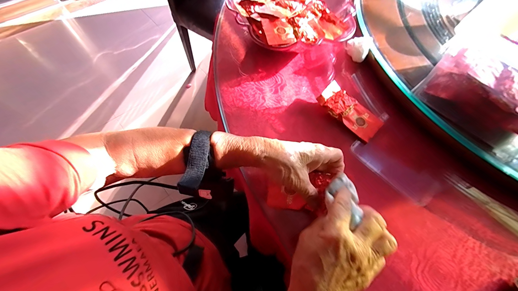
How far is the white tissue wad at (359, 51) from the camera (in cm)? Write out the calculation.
Opposite edges: (346, 43), (373, 43)
Real span ≈ 5.3 cm
Span in pixels = 373 - 346 = 27 px
Focal length ≈ 220 px
Distance from the camera = focal length * real span / span in pixels = 220 * 5.3 / 27 = 43.2 cm
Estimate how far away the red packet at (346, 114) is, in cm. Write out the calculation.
Opposite edges: (324, 89), (375, 133)
Real span ≈ 11.9 cm
Span in pixels = sqrt((375 - 324)^2 + (133 - 89)^2) = 67 px
Distance from the camera = focal length * real span / span in pixels = 220 * 11.9 / 67 = 39.1 cm
